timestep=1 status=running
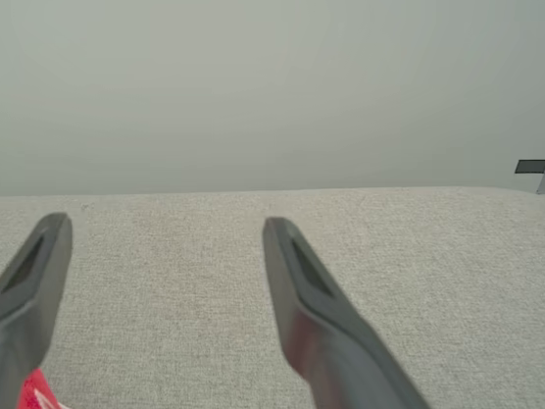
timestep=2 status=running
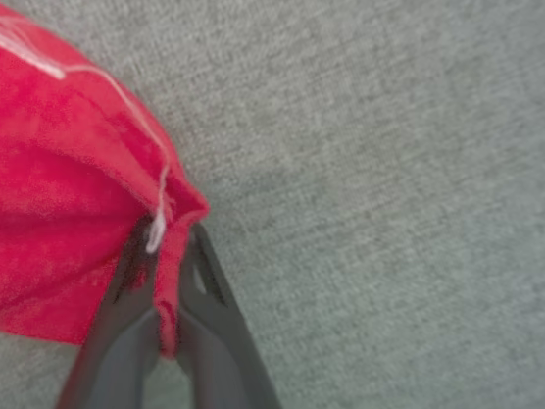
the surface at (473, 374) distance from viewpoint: 0.110 m
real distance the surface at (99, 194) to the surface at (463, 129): 0.070 m
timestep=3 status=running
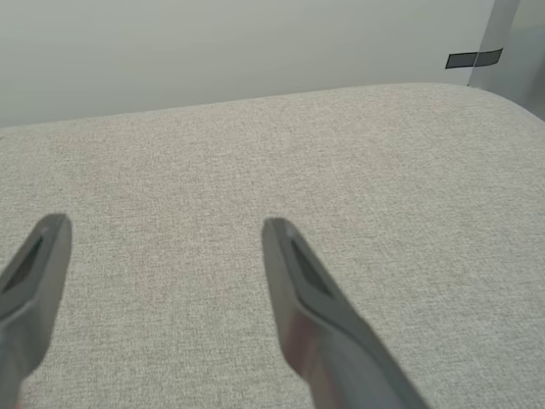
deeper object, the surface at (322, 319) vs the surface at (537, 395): The surface at (537, 395)
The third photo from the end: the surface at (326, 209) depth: 0.460 m
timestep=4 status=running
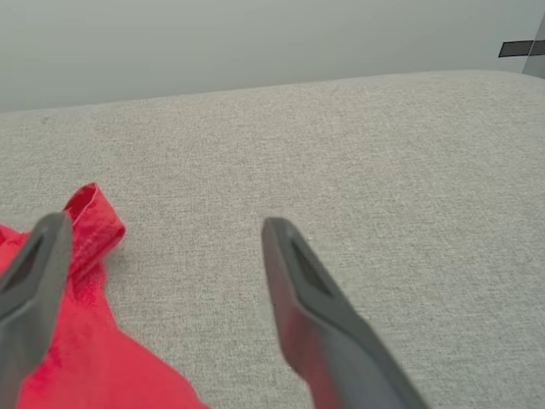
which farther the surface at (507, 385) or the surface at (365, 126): The surface at (365, 126)
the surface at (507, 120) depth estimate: 0.409 m
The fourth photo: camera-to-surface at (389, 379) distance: 0.077 m
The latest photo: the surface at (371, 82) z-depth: 0.465 m
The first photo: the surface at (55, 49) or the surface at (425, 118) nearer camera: The surface at (55, 49)
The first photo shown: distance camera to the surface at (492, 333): 0.341 m
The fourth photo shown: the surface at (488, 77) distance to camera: 0.479 m
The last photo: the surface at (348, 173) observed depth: 0.342 m
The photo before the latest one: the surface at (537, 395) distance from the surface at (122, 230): 0.224 m
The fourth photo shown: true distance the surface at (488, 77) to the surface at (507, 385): 0.320 m
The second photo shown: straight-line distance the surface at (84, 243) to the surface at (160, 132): 0.026 m
